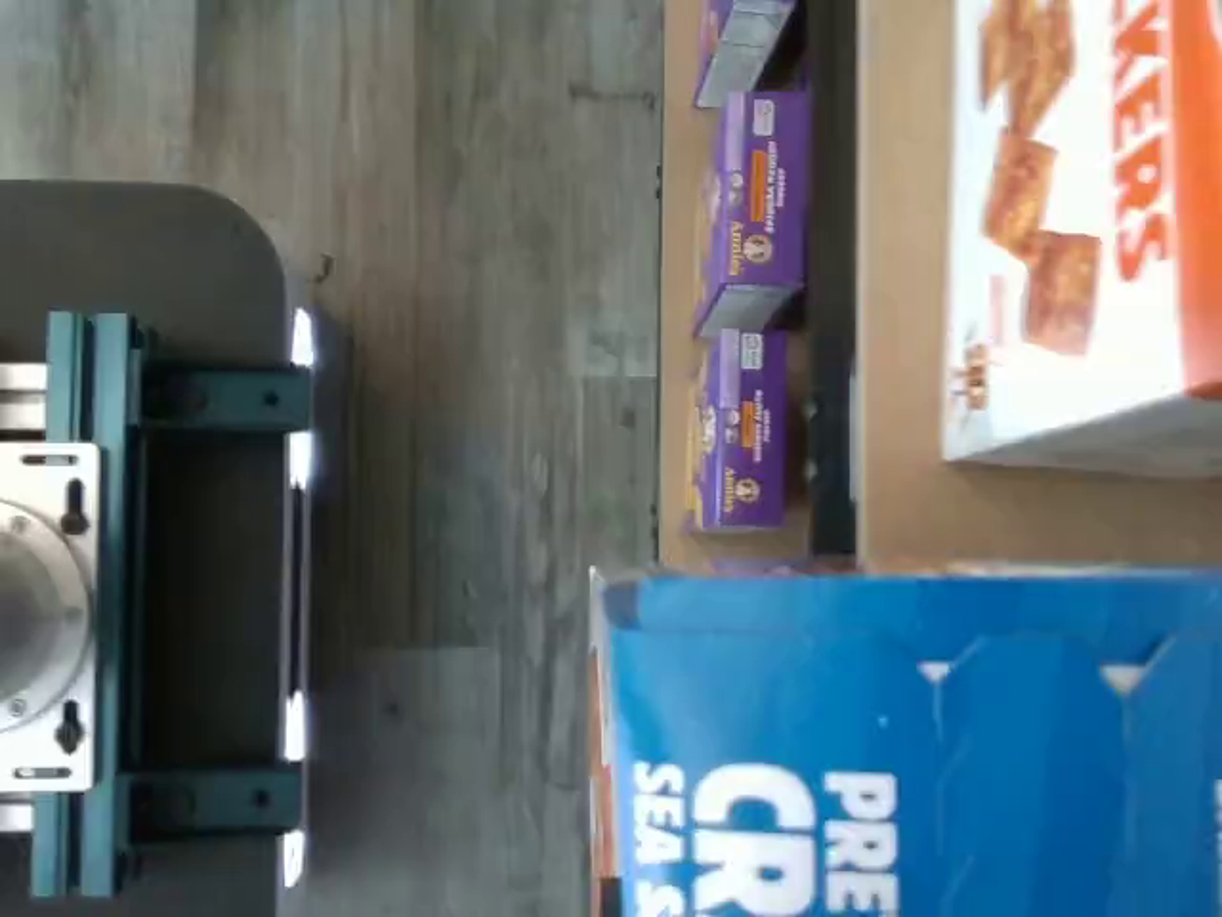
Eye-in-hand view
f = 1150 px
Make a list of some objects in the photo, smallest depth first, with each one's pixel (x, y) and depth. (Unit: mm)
1. purple box: [737, 417], 789 mm
2. purple box: [753, 213], 797 mm

